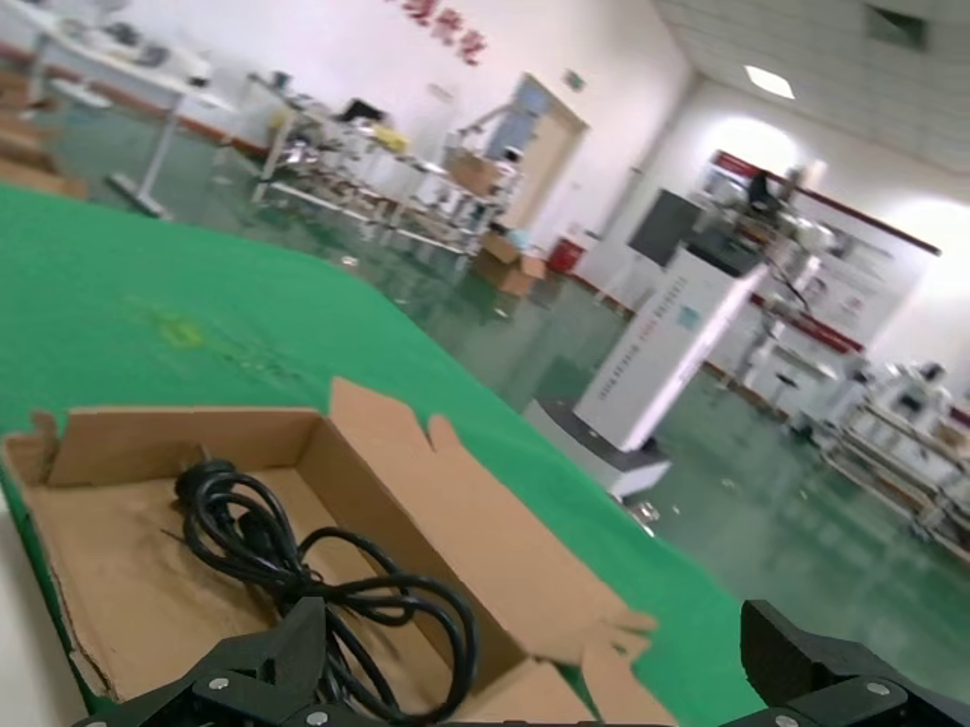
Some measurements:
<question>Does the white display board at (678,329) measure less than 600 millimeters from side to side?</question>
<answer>yes</answer>
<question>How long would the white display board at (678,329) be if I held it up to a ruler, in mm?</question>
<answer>approx. 827 millimeters</answer>
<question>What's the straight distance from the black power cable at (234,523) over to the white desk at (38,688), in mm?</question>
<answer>approx. 128 millimeters</answer>
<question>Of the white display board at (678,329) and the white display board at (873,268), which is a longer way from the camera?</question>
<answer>the white display board at (873,268)</answer>
